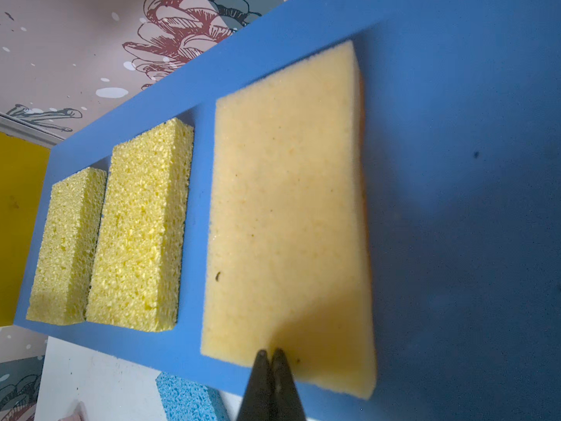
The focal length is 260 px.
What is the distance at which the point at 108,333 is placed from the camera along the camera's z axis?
18.2 centimetres

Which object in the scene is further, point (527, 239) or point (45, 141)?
point (45, 141)

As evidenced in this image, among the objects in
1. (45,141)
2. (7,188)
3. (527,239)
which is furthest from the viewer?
(45,141)

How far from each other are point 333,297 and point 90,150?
0.285 metres

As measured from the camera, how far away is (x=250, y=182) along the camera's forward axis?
119mm

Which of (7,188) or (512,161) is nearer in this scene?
(512,161)

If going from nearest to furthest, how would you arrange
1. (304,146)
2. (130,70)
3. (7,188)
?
(304,146) < (7,188) < (130,70)

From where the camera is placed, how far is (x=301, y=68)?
4.67 inches

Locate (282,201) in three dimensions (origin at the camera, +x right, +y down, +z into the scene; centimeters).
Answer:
(0.1, -0.3, 11.0)

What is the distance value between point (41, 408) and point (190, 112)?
662mm

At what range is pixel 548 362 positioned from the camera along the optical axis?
0.073m

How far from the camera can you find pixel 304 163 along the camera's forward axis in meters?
0.108

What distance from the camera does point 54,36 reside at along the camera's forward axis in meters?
0.388

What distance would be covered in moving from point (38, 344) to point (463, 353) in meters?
0.813

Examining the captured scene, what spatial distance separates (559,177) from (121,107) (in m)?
0.295

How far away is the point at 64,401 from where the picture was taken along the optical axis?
17.75 inches

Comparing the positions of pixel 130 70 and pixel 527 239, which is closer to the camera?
pixel 527 239

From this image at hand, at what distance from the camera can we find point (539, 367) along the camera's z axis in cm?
7.4

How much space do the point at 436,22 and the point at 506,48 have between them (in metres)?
0.027

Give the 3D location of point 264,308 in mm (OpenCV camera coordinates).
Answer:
(-6, 37, 104)

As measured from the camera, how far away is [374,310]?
97 millimetres

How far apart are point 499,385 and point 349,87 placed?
10.4 centimetres

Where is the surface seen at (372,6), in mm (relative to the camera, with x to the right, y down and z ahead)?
(42, -88, 123)
